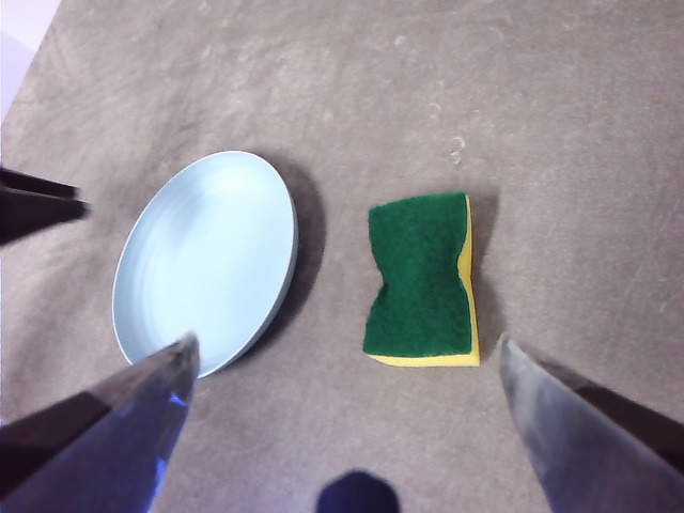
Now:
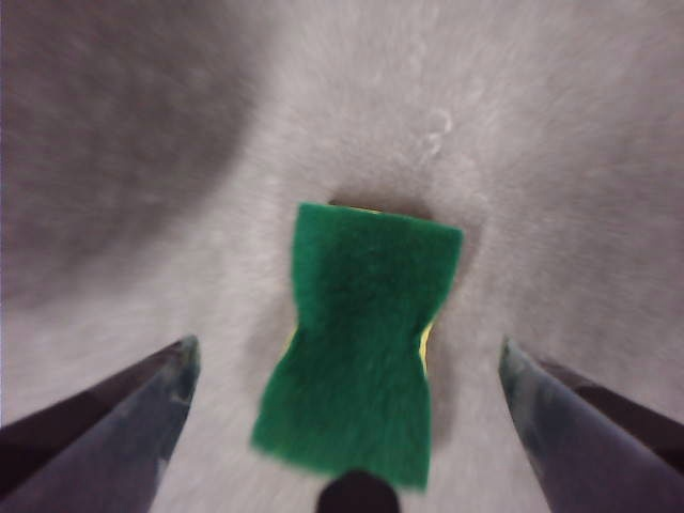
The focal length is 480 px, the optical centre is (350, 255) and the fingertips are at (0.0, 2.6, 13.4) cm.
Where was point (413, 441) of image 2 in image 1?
[455, 320]
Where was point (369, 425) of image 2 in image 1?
[428, 320]
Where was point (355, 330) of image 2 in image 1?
[409, 267]
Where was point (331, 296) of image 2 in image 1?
[392, 254]
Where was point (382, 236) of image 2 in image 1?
[414, 209]
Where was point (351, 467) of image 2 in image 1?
[421, 347]
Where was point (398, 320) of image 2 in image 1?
[434, 254]
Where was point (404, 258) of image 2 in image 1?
[430, 217]
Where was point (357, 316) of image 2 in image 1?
[408, 259]
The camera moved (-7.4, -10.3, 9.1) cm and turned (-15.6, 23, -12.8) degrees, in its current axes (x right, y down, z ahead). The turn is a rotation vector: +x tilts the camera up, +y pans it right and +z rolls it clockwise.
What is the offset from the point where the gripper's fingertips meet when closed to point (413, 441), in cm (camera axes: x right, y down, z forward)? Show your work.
Match in image 1: (455, 320)
Lens distortion: small
Corrected for the turn = (455, 320) rotated by (15.6, -23, 12.8) degrees = (258, 188)
Parallax in y = 188 - 441 = -253 px
Pixels from centre = 188 - 255 = -67 px
Depth = (focal length × move down - pixels from centre × move ahead) / parallax = (480 × (-10.3) - (-67) × 9.1) / (-253) = (-4944 - (-609.7)) / (-253) = -4334.3 / (-253) = 17.1 cm
Right of the camera = (x - centre x) × depth / focal length = (413 - 350) × 17.1 / 480 = 2.2 cm
Down from the camera = (y - centre y) × depth / focal length = (441 - 255) × 17.1 / 480 = 6.6 cm
Offset = (right, down, depth) - fingertips = (2.2, 6.6, 17.1) - (0.0, 2.6, 13.4) = (2.2, 4.0, 3.7) cm
If I closed now, would that point be between the fingertips? no
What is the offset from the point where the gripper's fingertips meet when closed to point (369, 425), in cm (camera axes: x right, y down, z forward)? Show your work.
Match in image 1: (428, 320)
Lens distortion: small
Corrected for the turn = (428, 320) rotated by (15.6, -23, 12.8) degrees = (231, 182)
Parallax in y = 182 - 425 = -243 px
Pixels from centre = 182 - 255 = -73 px
Depth = (focal length × move down - pixels from centre × move ahead) / parallax = (480 × (-10.3) - (-73) × 9.1) / (-243) = (-4944 - (-664.3)) / (-243) = -4279.7 / (-243) = 17.6 cm
Right of the camera = (x - centre x) × depth / focal length = (369 - 350) × 17.6 / 480 = 0.7 cm
Down from the camera = (y - centre y) × depth / focal length = (425 - 255) × 17.6 / 480 = 6.2 cm
Offset = (right, down, depth) - fingertips = (0.7, 6.2, 17.6) - (0.0, 2.6, 13.4) = (0.7, 3.6, 4.2) cm
If I closed now, would that point be between the fingertips? no
